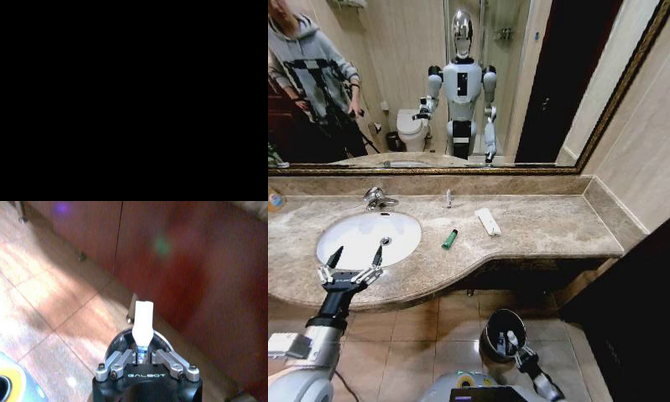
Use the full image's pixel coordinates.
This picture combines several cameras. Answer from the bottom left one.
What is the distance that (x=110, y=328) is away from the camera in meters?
0.732

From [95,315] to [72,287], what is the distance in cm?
19.9

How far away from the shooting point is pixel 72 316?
711mm

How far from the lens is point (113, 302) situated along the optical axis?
0.828 m

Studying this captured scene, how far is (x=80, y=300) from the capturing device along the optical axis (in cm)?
77.5

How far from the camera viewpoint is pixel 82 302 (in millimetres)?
773

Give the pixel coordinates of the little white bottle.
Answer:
(142,322)

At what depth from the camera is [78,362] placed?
60.3 centimetres

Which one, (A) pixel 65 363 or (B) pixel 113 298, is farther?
(B) pixel 113 298

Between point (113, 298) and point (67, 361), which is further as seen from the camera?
point (113, 298)

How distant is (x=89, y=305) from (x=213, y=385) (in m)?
0.745

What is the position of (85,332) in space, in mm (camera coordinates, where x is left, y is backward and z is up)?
(250, -685, -106)

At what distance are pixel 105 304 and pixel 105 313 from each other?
5.4 centimetres

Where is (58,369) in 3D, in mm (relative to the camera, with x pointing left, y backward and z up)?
(319, -568, -207)

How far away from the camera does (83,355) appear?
0.623 metres

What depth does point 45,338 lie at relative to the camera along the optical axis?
2.031ft

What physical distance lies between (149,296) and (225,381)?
22.75 inches
